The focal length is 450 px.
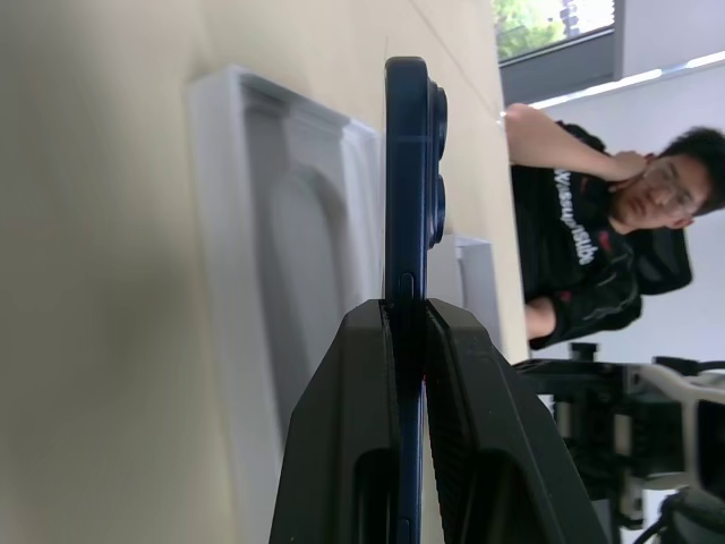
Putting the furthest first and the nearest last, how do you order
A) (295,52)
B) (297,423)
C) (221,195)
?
(295,52)
(221,195)
(297,423)

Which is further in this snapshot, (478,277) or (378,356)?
(478,277)

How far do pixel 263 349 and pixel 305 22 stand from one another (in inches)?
5.19

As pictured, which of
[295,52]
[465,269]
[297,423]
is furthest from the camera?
[465,269]

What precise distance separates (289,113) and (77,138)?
78 mm

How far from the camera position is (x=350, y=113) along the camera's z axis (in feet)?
0.668

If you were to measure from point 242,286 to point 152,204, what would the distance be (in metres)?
0.036

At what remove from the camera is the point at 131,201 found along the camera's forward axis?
0.109 metres

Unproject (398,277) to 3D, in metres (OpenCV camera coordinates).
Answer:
(0.007, 0.000, 0.094)

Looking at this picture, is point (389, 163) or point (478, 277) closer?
point (389, 163)

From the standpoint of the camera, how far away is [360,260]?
0.654ft

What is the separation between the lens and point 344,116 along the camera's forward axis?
18.9 centimetres

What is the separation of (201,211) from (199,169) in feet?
0.039

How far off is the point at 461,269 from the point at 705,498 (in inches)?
7.91

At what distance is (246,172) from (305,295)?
0.047m

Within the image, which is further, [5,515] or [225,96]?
[225,96]

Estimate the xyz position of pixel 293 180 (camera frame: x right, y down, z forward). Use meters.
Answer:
(-0.025, -0.034, 0.160)

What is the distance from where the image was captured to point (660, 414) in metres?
0.206

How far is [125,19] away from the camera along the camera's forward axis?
110 millimetres

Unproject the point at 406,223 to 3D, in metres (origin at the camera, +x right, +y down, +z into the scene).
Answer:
(0.009, -0.011, 0.093)

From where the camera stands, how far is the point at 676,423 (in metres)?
0.203

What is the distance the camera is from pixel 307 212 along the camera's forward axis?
16.6cm

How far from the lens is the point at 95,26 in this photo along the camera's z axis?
4.06 inches
